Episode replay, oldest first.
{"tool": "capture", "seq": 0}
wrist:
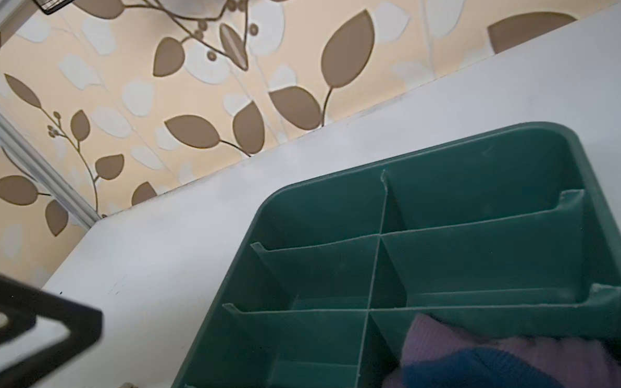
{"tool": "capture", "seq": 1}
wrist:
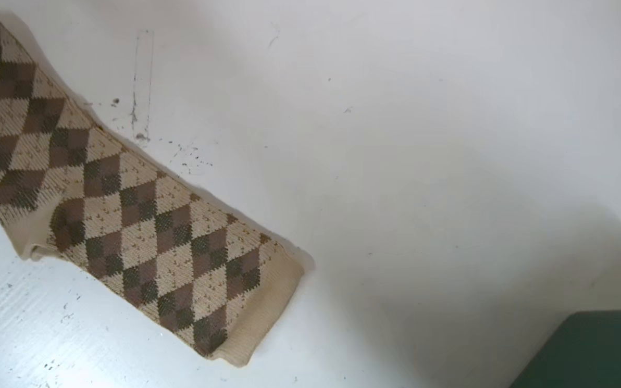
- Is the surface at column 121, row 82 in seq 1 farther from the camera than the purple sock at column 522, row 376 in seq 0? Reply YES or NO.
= YES
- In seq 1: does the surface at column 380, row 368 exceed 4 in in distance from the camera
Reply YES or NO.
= YES
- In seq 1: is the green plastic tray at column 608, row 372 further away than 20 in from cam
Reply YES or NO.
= NO
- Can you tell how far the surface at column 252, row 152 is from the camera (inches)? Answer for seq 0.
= 27.9
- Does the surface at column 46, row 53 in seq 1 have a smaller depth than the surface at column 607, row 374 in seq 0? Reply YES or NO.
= NO
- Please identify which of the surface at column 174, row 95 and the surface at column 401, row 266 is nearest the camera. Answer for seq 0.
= surface at column 401, row 266
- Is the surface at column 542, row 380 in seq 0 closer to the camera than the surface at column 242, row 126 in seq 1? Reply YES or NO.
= YES
